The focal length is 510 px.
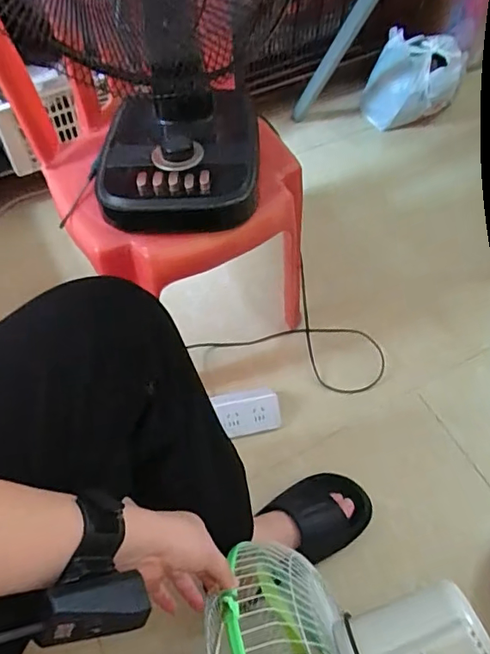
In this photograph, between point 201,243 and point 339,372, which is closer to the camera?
point 201,243

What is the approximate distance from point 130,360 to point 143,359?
0.012m

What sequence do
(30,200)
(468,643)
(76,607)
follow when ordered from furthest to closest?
(30,200), (468,643), (76,607)

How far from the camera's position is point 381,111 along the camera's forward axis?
1.188m

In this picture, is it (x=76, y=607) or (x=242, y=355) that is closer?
(x=76, y=607)

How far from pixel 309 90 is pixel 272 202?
623 mm

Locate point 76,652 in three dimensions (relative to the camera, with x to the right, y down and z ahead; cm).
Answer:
(-21.8, 42.1, 66.3)

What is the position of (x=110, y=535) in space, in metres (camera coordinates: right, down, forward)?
(-0.095, 0.147, 0.361)

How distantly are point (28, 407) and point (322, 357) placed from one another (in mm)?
572

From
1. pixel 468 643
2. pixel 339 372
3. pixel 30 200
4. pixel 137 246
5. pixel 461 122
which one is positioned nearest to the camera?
pixel 468 643

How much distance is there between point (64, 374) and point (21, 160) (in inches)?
26.05

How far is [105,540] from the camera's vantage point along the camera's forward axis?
0.359 metres

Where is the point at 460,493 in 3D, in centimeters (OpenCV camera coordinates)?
(32.3, 24.9, 76.8)

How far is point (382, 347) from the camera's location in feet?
2.985

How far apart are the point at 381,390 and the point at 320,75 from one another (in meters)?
0.696

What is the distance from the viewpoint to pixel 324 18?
114.0 cm

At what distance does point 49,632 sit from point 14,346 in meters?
0.203

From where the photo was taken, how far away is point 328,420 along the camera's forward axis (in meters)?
0.836

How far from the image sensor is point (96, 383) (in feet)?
1.401

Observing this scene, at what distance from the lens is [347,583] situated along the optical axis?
70.8 centimetres

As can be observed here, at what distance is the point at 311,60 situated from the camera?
46.38 inches

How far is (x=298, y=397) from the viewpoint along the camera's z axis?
85.8 cm

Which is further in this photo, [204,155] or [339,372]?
[339,372]
